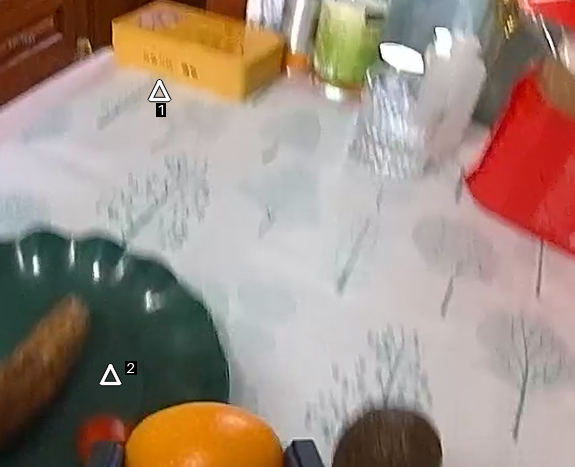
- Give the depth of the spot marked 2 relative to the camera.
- 12.5 inches
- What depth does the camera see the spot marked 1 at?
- 22.9 inches
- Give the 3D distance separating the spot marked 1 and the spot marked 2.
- 14.3 inches
